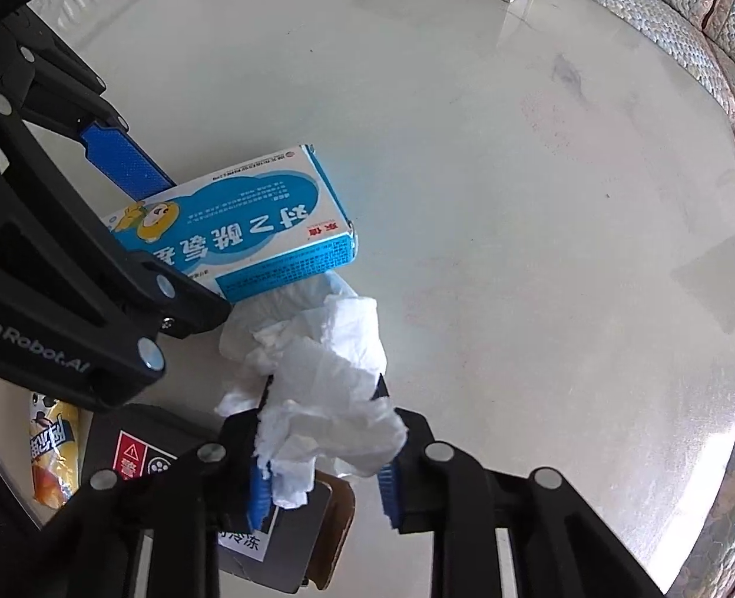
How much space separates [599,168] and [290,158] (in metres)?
0.182

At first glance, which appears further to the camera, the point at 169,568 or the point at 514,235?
the point at 514,235

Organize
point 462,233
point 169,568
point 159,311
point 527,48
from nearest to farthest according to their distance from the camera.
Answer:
1. point 169,568
2. point 159,311
3. point 462,233
4. point 527,48

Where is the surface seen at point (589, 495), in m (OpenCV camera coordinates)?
(0.109, 0.092, 0.130)

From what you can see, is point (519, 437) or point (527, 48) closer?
point (519, 437)

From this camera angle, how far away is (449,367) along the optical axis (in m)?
0.145

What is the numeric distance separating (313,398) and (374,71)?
19.0 centimetres

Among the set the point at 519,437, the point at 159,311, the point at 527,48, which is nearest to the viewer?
the point at 159,311

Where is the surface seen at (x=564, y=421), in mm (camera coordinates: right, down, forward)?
(90, 54, 140)

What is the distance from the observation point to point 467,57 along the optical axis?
19.6cm

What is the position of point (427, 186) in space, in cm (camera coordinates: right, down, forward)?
(2.9, -5.3, 16.6)

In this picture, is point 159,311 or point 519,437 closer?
point 159,311

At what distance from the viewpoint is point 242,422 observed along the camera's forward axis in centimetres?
8.8

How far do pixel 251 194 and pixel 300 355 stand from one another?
0.056 meters

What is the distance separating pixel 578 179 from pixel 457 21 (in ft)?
0.503

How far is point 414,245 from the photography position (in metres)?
0.158

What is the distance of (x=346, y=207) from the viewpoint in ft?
0.530

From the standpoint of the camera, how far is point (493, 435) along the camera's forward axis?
13.8 centimetres

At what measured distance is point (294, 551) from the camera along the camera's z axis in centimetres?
9.8

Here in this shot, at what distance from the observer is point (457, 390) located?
0.142m

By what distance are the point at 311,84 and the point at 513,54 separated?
149 mm

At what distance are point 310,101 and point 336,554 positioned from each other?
0.213m

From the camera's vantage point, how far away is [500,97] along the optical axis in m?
0.187
